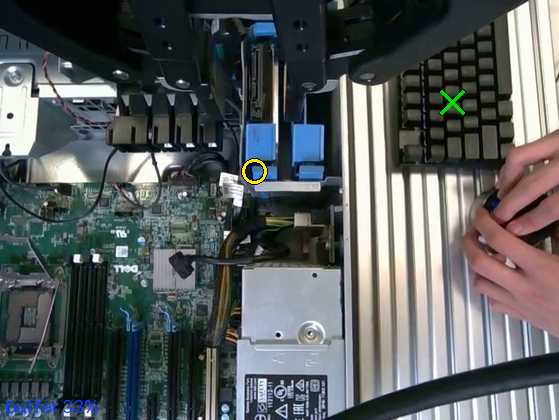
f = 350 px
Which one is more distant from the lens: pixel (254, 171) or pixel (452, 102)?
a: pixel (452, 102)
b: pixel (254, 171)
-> a
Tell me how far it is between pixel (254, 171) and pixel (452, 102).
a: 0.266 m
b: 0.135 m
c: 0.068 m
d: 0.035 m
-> a
